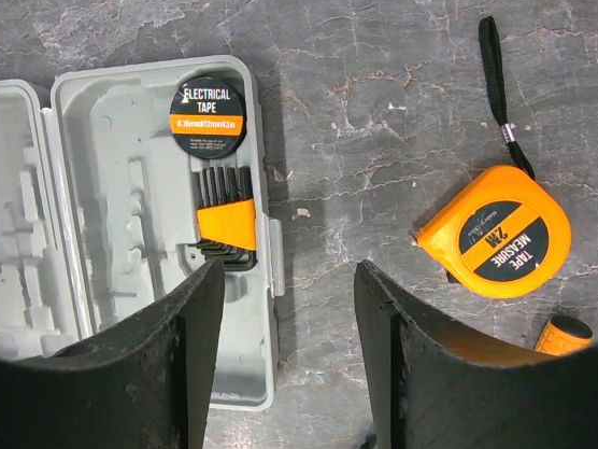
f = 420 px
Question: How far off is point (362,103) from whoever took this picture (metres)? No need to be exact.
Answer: Approximately 0.22 metres.

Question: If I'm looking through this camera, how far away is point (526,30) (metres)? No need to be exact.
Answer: Approximately 0.20 metres.

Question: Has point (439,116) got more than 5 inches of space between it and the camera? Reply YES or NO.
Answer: YES.

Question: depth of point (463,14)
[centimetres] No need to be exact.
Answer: Approximately 20 centimetres.

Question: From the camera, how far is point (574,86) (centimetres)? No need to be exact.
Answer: Approximately 20 centimetres.

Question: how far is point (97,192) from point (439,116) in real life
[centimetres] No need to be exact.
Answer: Approximately 21 centimetres.

